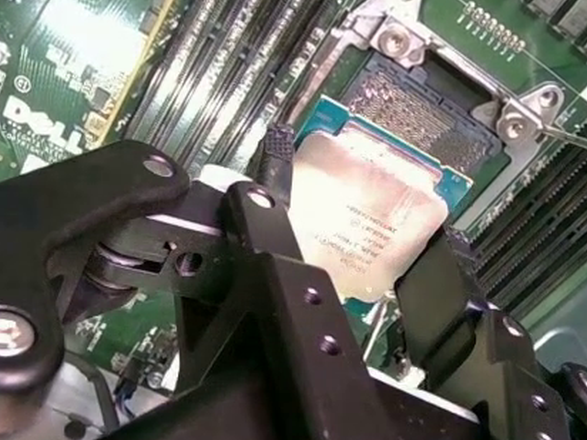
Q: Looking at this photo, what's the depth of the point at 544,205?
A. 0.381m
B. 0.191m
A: B. 0.191m
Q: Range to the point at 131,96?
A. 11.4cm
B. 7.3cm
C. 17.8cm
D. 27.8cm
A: C. 17.8cm
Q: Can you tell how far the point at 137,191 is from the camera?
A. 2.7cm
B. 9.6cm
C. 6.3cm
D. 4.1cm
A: B. 9.6cm
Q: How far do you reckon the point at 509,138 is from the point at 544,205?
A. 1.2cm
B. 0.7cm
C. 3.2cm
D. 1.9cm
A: C. 3.2cm
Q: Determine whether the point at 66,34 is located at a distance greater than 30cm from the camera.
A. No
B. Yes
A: A. No
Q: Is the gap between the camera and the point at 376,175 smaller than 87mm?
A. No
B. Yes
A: A. No
